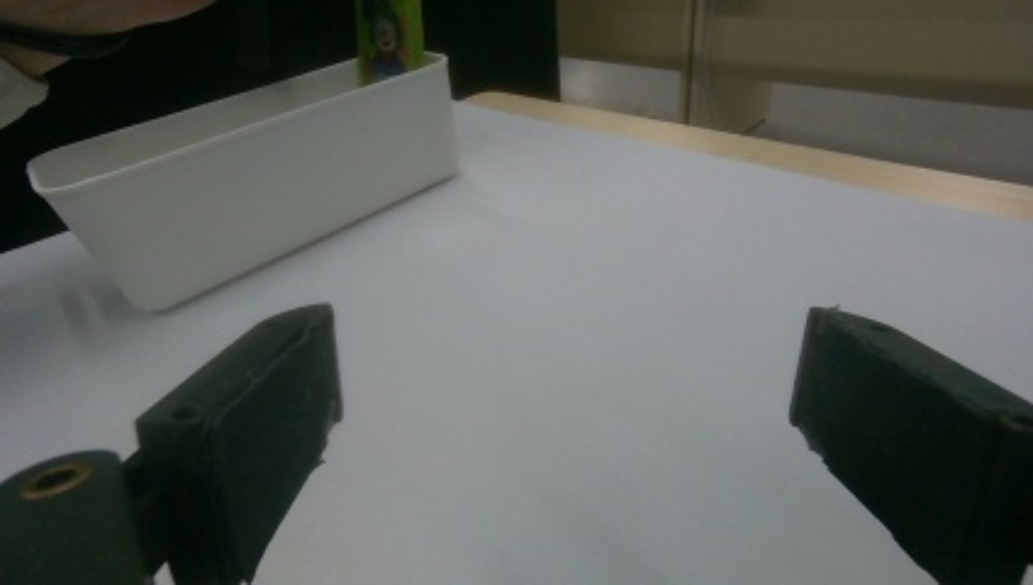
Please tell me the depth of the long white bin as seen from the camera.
Around 32.4 centimeters.

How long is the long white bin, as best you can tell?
Around 25.7 centimeters.

